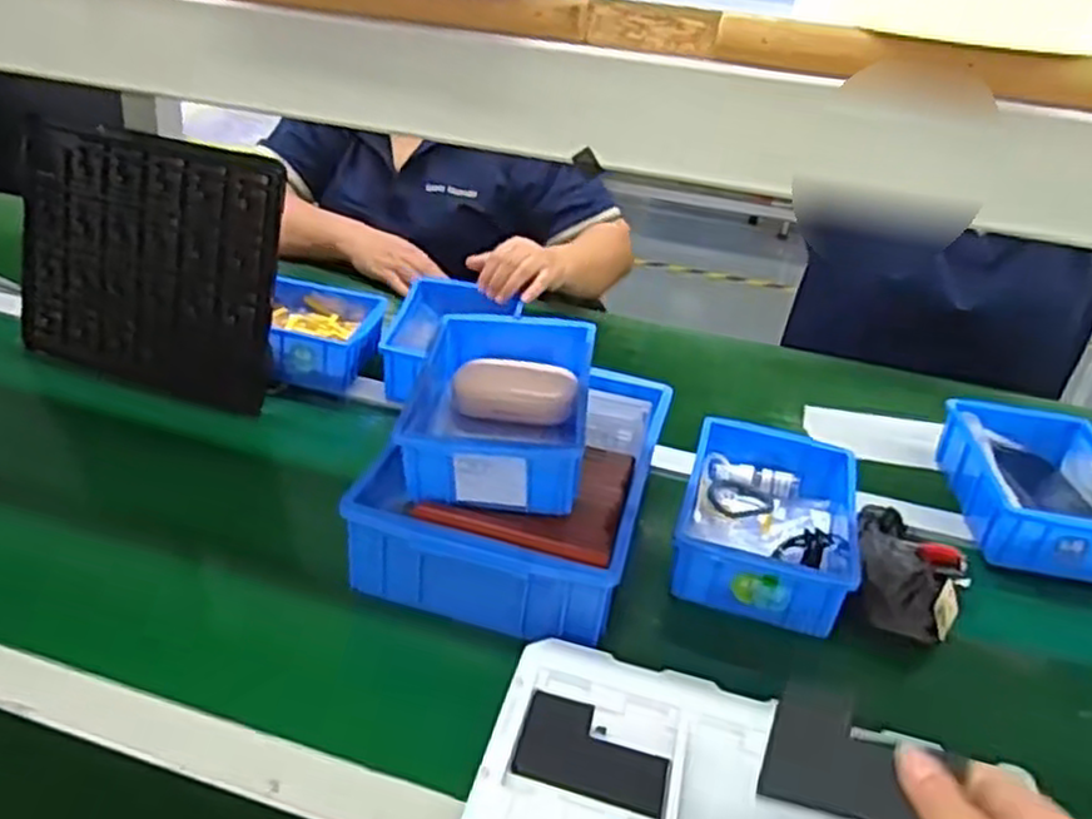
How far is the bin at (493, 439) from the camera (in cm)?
69.7
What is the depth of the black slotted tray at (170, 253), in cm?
88.2
